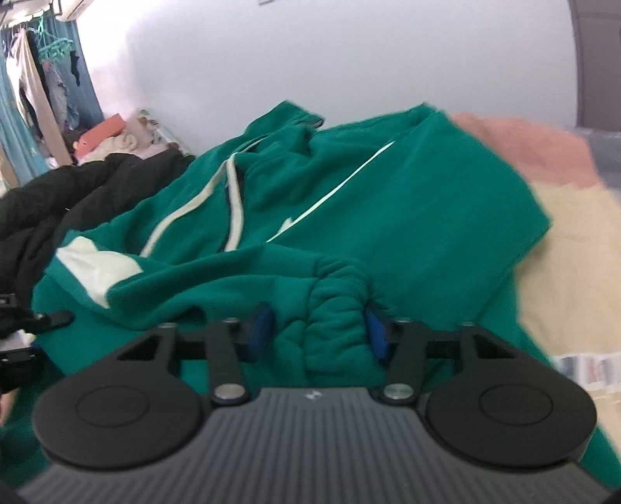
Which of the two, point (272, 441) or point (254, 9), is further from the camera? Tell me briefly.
Point (254, 9) is the farther one.
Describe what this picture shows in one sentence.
A black gripper is in front of a bunched-up green garment with white trim, lying on a light-coloured surface in a room with a white wall and clothes hanging in the background.
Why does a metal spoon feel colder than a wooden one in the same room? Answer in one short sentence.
Metal conducts heat away from your hand faster than wood does.
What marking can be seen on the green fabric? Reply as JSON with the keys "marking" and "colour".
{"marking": "thin stripes or piping", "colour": "white"}
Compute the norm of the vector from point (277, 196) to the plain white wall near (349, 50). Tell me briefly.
That's roughly 1234 millimeters.
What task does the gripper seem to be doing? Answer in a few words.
Handling or folding a garment
